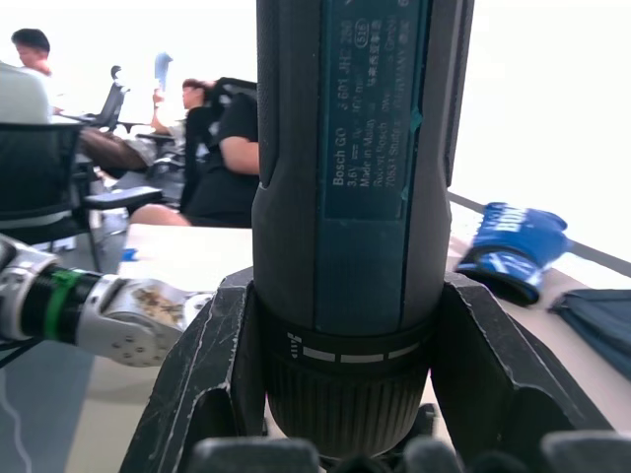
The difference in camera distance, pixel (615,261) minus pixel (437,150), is 73.8 centimetres.
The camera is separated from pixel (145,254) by 55.1 centimetres.
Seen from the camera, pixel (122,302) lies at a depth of 28.4 centimetres.
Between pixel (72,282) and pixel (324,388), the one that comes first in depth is pixel (324,388).
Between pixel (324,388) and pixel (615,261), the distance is 95.7 centimetres.
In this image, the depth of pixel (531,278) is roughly 59.6 centimetres.
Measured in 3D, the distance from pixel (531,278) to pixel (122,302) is 56.9 centimetres.
